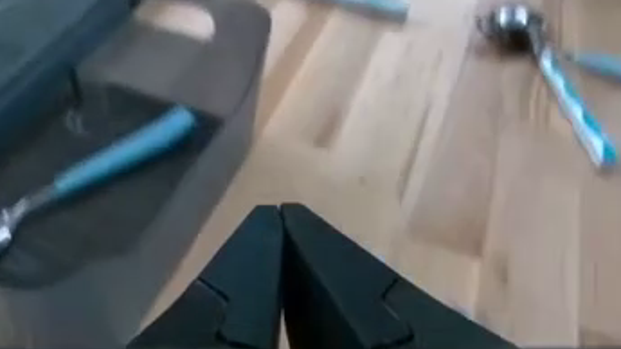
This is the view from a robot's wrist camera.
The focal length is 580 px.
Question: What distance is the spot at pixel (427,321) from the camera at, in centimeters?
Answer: 6.7 cm

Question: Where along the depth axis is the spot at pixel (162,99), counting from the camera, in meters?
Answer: 0.360 m

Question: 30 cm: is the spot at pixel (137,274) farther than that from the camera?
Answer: no

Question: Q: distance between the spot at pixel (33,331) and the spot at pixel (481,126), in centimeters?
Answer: 28.2 cm

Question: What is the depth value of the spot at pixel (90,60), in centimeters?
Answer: 36.4 cm

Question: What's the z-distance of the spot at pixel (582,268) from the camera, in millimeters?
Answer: 308 mm

